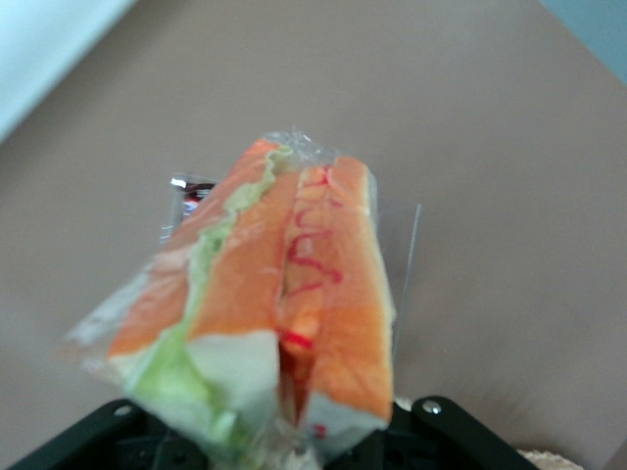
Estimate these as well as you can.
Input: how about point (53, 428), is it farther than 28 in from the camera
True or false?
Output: False.
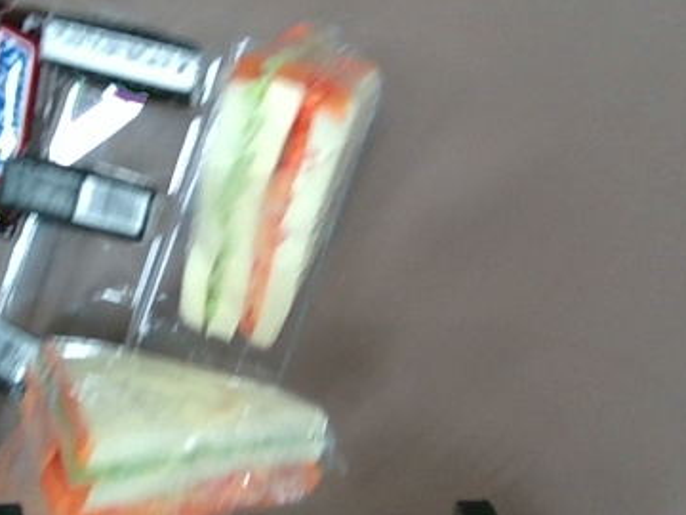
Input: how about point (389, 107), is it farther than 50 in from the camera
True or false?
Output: False.
